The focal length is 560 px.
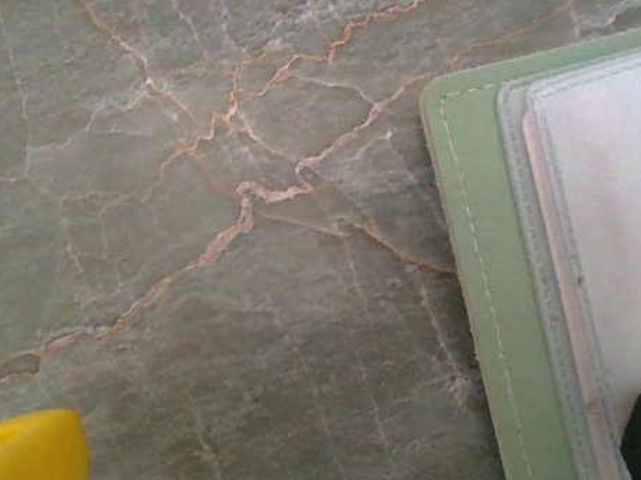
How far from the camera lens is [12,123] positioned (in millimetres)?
115

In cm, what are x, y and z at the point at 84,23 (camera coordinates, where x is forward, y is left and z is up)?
(11.1, 4.7, 4.4)

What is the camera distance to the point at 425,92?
101 millimetres

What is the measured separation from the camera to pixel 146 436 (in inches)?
4.45

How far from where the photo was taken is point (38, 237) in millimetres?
115

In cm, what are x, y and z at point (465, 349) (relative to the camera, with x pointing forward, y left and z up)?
(10.3, -2.7, -2.0)

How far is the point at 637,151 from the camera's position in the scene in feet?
0.30

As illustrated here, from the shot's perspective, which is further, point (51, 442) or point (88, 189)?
point (88, 189)

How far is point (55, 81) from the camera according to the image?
113mm

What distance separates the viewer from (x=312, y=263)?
107 mm

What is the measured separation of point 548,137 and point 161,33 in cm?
7.6

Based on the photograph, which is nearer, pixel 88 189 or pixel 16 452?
pixel 16 452

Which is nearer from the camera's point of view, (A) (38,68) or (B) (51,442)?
(B) (51,442)

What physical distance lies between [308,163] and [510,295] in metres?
0.04

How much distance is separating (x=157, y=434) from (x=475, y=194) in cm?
7.7

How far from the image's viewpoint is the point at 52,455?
0.09 meters

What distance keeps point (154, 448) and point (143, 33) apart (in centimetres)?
8.2

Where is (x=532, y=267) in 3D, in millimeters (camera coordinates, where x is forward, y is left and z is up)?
(96, -38, -5)

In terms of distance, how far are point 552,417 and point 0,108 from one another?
0.405ft

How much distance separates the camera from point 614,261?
9.3cm
